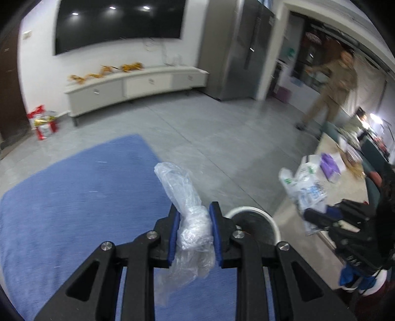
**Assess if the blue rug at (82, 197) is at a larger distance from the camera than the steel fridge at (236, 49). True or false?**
false

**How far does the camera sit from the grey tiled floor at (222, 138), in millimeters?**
Around 1348 mm.

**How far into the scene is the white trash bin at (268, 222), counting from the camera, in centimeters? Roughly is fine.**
53 cm or so.

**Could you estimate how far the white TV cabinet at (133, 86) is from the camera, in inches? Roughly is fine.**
55 in.

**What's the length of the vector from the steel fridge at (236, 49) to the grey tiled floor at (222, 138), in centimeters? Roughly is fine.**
Roughly 129 cm.

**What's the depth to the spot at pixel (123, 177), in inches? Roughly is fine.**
It's roughly 13 in from the lens.

